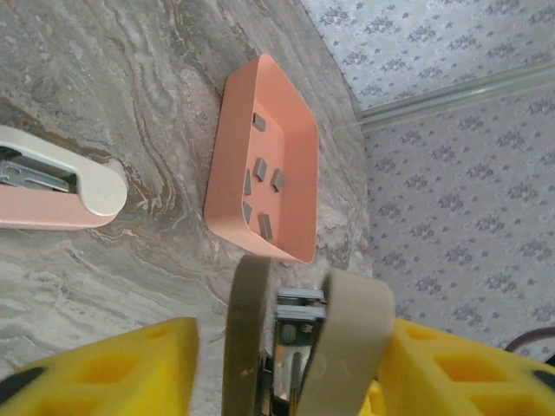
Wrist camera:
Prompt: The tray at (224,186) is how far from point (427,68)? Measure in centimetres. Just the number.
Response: 62.5

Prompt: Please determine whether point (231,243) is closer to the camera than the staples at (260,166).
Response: yes

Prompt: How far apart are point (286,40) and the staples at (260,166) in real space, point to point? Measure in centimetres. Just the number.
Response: 23.3

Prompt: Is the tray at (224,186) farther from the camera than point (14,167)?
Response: yes

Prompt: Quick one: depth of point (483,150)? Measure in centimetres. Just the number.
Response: 71.2

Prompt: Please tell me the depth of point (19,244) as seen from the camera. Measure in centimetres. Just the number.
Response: 16.0

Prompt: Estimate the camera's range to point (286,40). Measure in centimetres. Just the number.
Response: 47.8

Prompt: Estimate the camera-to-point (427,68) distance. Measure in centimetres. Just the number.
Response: 70.7

